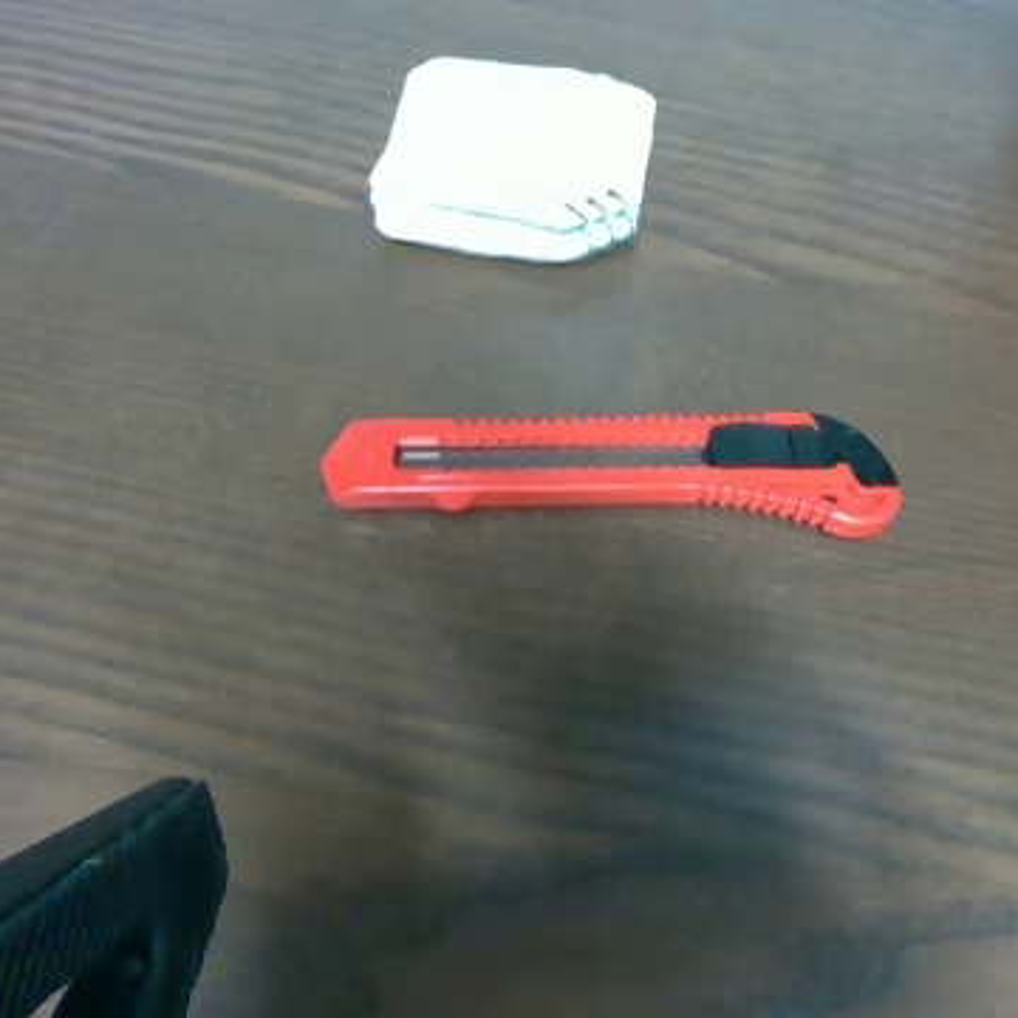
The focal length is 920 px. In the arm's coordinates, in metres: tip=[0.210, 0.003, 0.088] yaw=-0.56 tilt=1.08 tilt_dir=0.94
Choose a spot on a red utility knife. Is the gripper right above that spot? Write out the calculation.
Red utility knife: pixel (781, 465)
Where the gripper would land: (565, 982)
Gap right in the picture ~ 0.048 m
Gap up in the picture ~ 0.121 m
Picture right, in the arm's axes = (cos(yaw), sin(yaw)) = (cos(-0.56), sin(-0.56)) = (0.847, -0.531)
Picture up, in the arm's axes = (-sin(yaw), cos(yaw)) = (0.531, 0.847)
Move = gap right * picture right + gap up * picture up = 0.048 * (0.847, -0.531) + 0.121 * (0.531, 0.847) = (0.105, 0.077) m
Goal = tip + move = (0.210, 0.003) + (0.105, 0.077) = (0.315, 0.080) m
Length of the move = sqrt(0.105**2 + 0.077**2) = 0.130 m
Lined up (within 0.02 m)? 0.130 >= 0.02, so no
